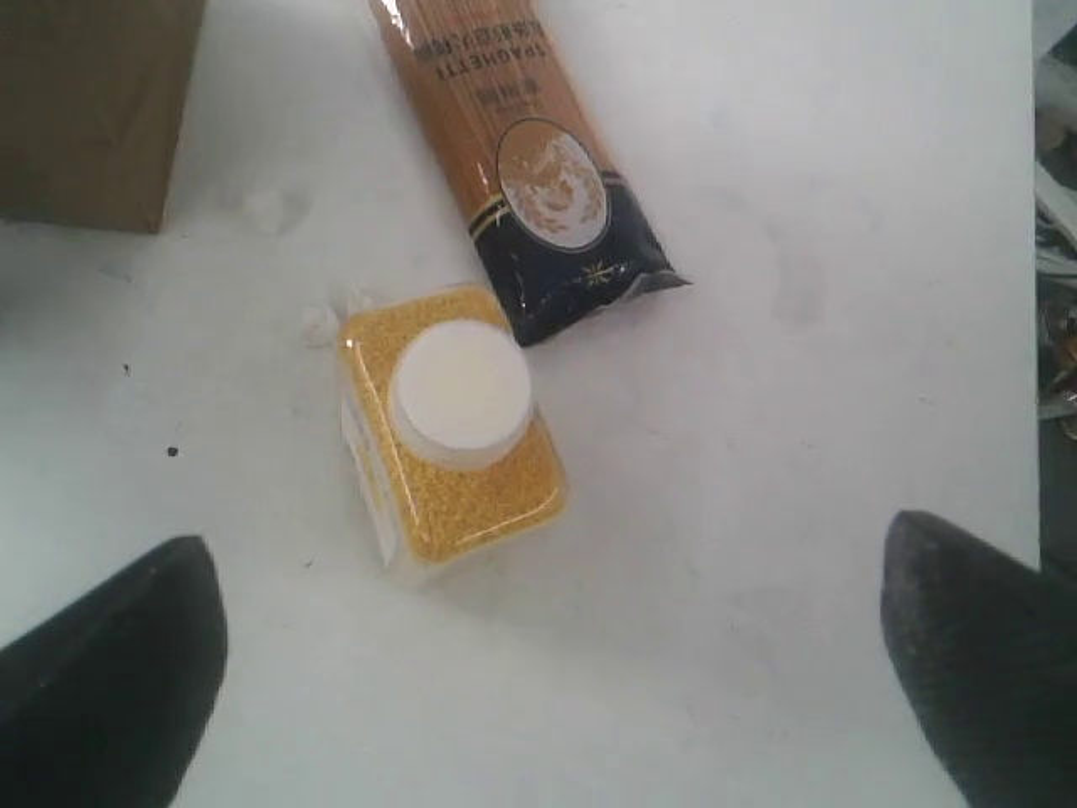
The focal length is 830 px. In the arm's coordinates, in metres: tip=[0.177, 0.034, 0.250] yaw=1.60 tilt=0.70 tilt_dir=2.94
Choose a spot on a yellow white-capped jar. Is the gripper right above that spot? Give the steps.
Yellow white-capped jar: pixel (451, 441)
Spot straight below the gripper: (414, 629)
Gap right in the image: about -0.005 m (measured parallel to the ground, though from here the point appears right of the landing spot)
Gap up in the image: about 0.045 m
Image right, in the arm's axes = (cos(yaw), sin(yaw)) = (cos(1.60), sin(1.60)) = (-0.029, 1.000)
Image up, in the arm's axes = (-sin(yaw), cos(yaw)) = (-1.000, -0.029)
Move = gap right * image right + gap up * image up = -0.005 * (-0.029, 1.000) + 0.045 * (-1.000, -0.029) = (-0.045, -0.006) m
Goal = tip + move = (0.177, 0.034) + (-0.045, -0.006) = (0.132, 0.028) m
Length of the move = sqrt((-0.045)^2 + (-0.006)^2) = 0.045 m
Lined up (within 0.02 m)? 0.045 >= 0.02, so no
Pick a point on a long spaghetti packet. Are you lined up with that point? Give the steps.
Long spaghetti packet: pixel (505, 154)
Spot straight below the gripper: (414, 629)
Gap right in the image: about 0.030 m
Gap up in the image: about 0.221 m
Image right, in the arm's axes = (cos(yaw), sin(yaw)) = (cos(1.60), sin(1.60)) = (-0.029, 1.000)
Image up, in the arm's axes = (-sin(yaw), cos(yaw)) = (-1.000, -0.029)
Move = gap right * image right + gap up * image up = 0.030 * (-0.029, 1.000) + 0.221 * (-1.000, -0.029) = (-0.222, 0.024) m
Goal = tip + move = (0.177, 0.034) + (-0.222, 0.024) = (-0.045, 0.058) m
Length of the move = sqrt((-0.222)^2 + 0.024^2) = 0.223 m
Lined up (within 0.02 m)? 0.223 >= 0.02, so no
